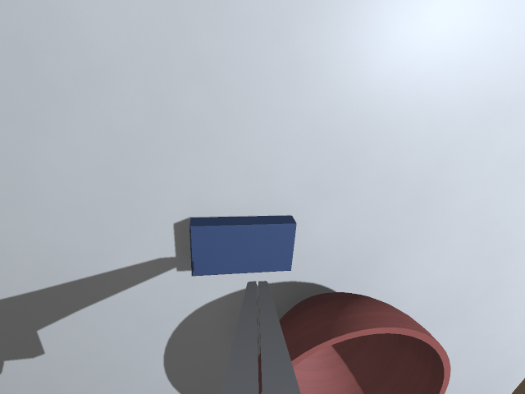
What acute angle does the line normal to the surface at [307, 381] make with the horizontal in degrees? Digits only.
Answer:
36
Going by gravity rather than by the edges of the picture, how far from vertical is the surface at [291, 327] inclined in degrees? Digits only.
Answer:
18
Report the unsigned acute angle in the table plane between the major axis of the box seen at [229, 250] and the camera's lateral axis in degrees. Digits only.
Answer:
3
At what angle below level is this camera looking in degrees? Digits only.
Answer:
65
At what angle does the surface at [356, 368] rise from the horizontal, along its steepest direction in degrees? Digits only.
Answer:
54
